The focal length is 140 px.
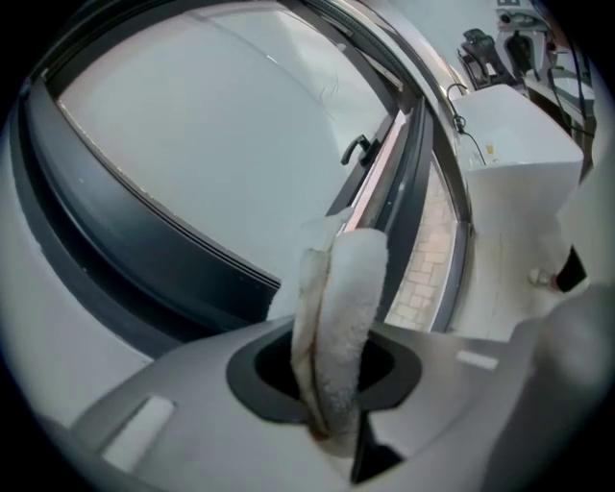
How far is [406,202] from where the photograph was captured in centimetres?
20.5

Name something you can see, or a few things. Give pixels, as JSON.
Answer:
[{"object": "folded white cloth", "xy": [341, 298]}]

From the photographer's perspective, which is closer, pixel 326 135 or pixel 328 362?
pixel 328 362

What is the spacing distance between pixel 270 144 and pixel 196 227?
0.615 feet

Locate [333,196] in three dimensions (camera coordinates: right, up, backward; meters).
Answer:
(0.047, 0.102, -0.302)

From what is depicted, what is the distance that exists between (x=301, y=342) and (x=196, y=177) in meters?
0.248

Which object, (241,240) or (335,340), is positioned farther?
(241,240)

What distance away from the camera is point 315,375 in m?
0.075

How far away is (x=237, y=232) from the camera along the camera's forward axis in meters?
0.216

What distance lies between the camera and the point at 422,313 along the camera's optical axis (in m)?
0.625

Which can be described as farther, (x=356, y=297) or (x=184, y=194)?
(x=184, y=194)

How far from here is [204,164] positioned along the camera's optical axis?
17.5cm

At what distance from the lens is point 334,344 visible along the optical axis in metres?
0.071

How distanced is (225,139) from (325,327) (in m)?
0.284

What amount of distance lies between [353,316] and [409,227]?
0.199m

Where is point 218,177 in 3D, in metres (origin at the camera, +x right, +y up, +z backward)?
(-0.144, 0.103, -0.190)

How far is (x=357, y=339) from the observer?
0.071 meters

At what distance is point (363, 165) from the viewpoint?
287mm
